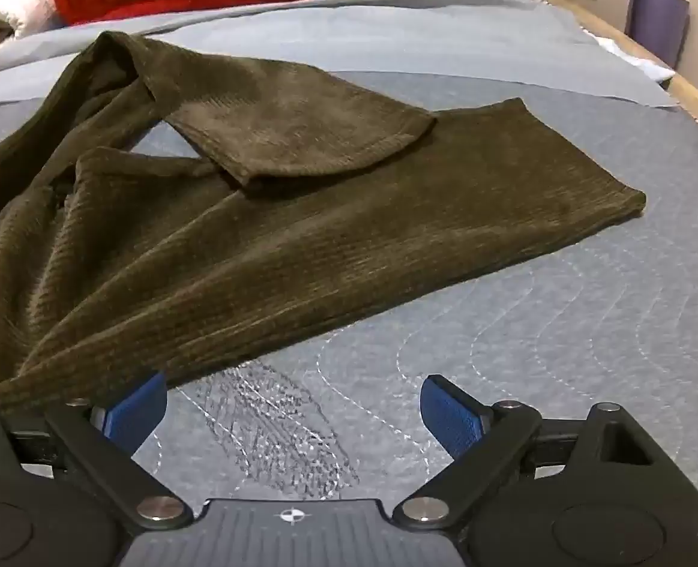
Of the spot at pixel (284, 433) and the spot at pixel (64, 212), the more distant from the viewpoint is the spot at pixel (64, 212).
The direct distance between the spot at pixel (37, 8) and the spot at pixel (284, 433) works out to 40 inches.
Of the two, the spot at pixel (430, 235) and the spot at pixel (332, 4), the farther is the spot at pixel (332, 4).
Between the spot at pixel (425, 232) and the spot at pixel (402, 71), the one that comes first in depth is the spot at pixel (425, 232).
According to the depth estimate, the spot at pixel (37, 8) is 26 inches from the camera.
